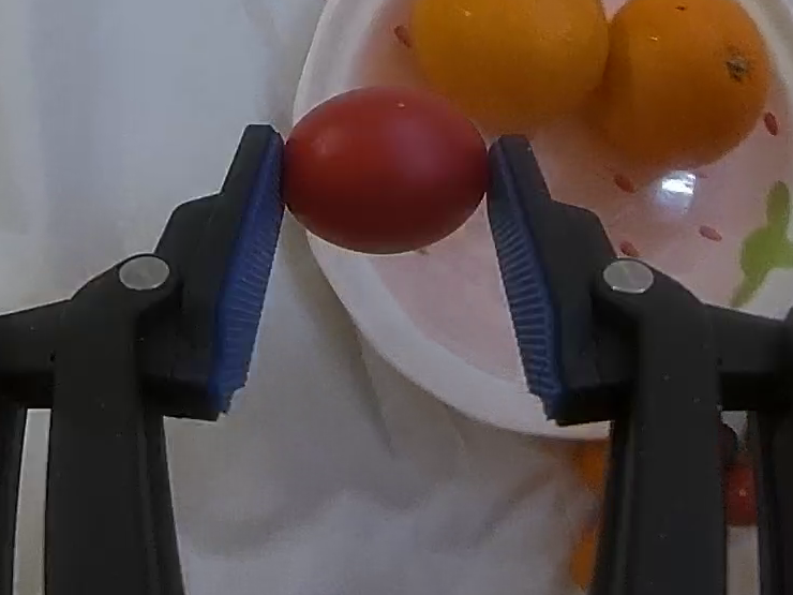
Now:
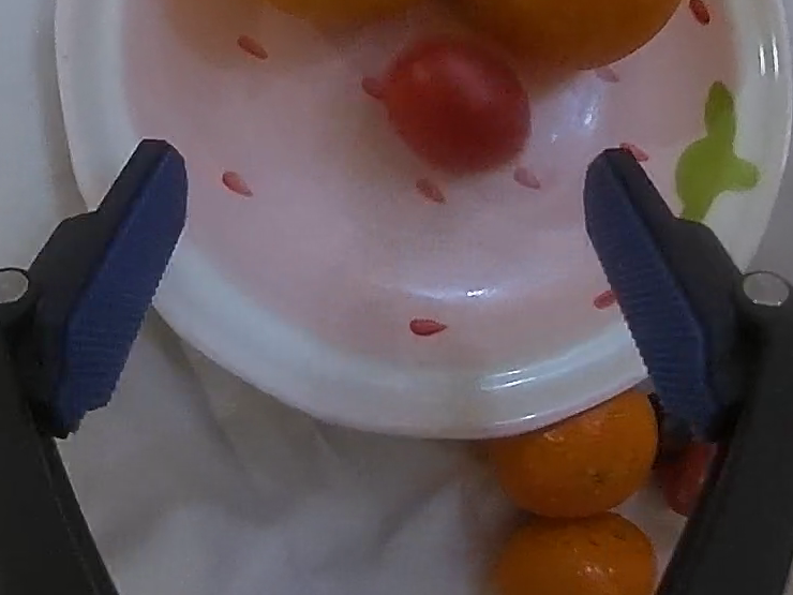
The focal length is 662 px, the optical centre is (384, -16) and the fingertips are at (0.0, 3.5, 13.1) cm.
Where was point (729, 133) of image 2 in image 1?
[784, 222]
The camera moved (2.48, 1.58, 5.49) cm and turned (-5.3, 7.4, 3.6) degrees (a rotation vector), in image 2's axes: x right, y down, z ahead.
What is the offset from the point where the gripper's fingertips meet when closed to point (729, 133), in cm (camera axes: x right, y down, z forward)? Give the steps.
In image 1: (784, 222)
Lens distortion: too large to triangulate
Depth by eye ~ 16.8 cm
Right of the camera ~ 9.9 cm
Down from the camera ~ 4.3 cm
Offset = (right, down, depth) - fingertips = (9.9, 4.3, 16.8) - (0.0, 3.5, 13.1) = (9.9, 0.8, 3.7) cm
Between the fingers? no
